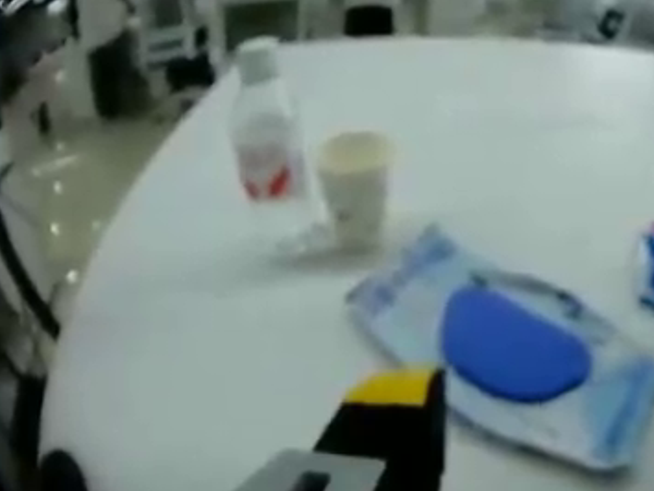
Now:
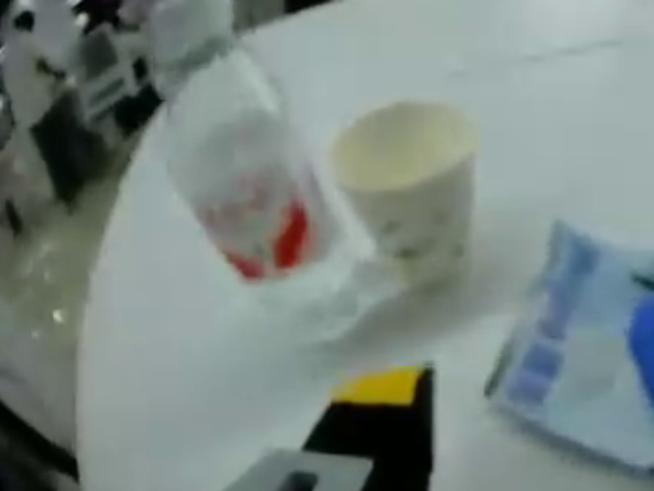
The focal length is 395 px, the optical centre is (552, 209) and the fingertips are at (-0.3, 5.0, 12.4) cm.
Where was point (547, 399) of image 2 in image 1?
[379, 315]
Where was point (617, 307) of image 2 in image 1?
[449, 285]
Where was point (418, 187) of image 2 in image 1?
[351, 176]
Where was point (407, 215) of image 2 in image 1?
[343, 190]
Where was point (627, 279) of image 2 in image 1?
[465, 272]
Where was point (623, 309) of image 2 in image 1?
[450, 288]
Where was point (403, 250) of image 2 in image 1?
[338, 213]
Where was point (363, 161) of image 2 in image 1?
[333, 156]
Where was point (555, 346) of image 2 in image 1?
[395, 288]
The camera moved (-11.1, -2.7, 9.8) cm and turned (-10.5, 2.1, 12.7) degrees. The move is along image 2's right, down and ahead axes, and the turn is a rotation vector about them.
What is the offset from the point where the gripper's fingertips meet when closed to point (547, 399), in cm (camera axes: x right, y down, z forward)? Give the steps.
In image 1: (379, 315)
Lens distortion: too large to triangulate
Depth ≈ 15.2 cm
Right of the camera ≈ -0.2 cm
Down from the camera ≈ 8.0 cm
From the fingertips = (right, down, depth) − fingertips = (-0.2, 8.0, 15.2) − (-0.3, 5.0, 12.4) = (0.1, 3.0, 2.8) cm
Is that point where the fingertips would close? no
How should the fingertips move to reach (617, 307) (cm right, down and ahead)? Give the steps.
In image 1: (449, 285)
Lens distortion: small
Corrected for the turn = (449, 285) rotated by (10.5, -2.1, -12.7) degrees = (447, 235)
Disparity in x = 447 − 617 = -170 px
Pixels from centre = 447 − 552 = -105 px
Depth = (focal length × move right − pixels from centre × move ahead) ÷ disparity = (395 × (-11.1) − (-105) × 9.8) ÷ (-170) = (-4384.5 − (-1029)) ÷ (-170) = -3355.5 ÷ (-170) = 19.7 cm
Right of the camera ≈ 3.4 cm
Down from the camera ≈ 5.1 cm
From the fingertips = (right, down, depth) − fingertips = (3.4, 5.1, 19.7) − (-0.3, 5.0, 12.4) = (3.7, 0.1, 7.3) cm
Is that point where the fingertips would close? no
